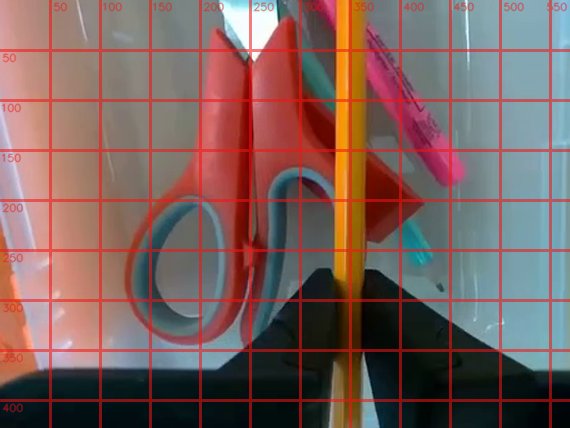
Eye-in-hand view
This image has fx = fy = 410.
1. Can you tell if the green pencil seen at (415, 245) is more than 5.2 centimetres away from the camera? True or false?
True.
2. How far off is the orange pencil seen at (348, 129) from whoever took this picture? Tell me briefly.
Somewhere near 8.8 centimetres.
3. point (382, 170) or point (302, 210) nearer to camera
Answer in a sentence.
That would be point (382, 170).
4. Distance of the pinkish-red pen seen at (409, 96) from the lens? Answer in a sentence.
I'd say 11.4 centimetres.
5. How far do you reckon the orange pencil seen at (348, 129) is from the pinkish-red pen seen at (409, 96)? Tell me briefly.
About 3.8 centimetres apart.
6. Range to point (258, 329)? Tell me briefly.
Looks like 11.7 centimetres.
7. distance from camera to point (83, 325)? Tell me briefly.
Around 14.7 centimetres.
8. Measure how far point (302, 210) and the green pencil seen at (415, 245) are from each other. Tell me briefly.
Roughly 3.8 centimetres.
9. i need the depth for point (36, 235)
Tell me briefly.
About 14.2 centimetres.
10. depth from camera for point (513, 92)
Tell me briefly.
About 12.3 centimetres from the camera.
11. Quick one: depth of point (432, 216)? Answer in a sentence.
I'd estimate 13.2 centimetres.
